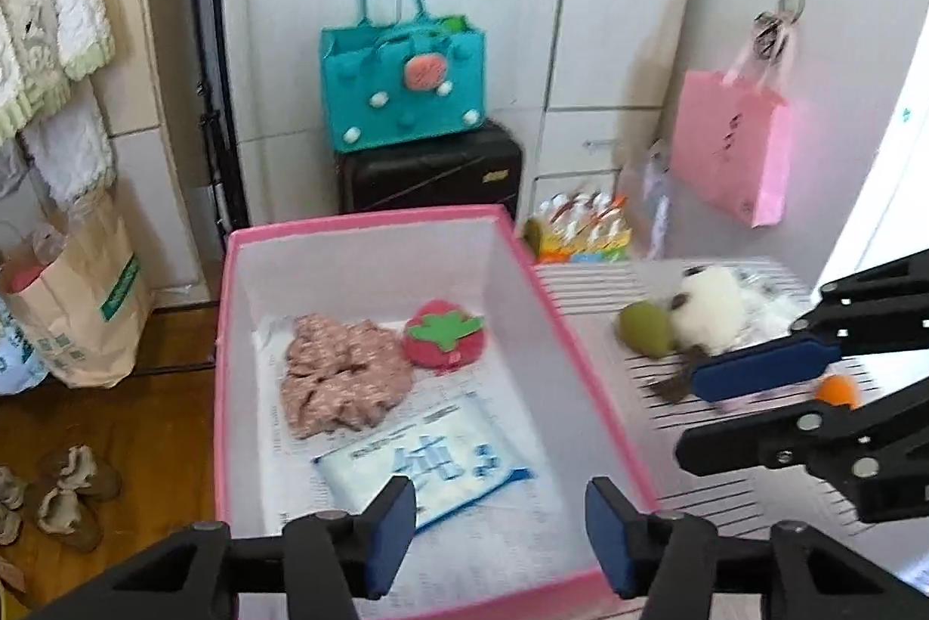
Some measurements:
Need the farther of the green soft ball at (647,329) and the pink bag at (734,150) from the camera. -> pink bag
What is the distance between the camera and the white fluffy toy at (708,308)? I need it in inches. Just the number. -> 18.0
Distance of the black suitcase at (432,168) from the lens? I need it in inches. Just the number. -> 39.2
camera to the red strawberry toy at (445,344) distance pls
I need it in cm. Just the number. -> 42.4
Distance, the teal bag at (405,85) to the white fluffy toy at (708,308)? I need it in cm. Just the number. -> 70.6
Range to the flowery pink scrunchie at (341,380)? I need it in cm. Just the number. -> 37.9
